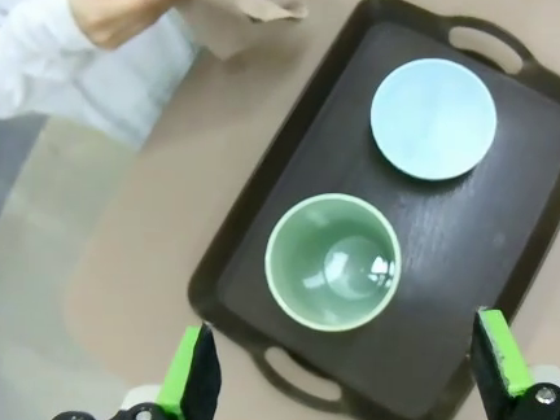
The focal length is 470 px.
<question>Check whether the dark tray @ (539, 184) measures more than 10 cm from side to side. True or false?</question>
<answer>True</answer>
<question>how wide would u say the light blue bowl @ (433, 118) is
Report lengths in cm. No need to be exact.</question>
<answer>It's about 11 cm across.</answer>
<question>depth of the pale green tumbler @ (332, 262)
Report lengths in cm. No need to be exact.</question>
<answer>Close to 45 cm.</answer>
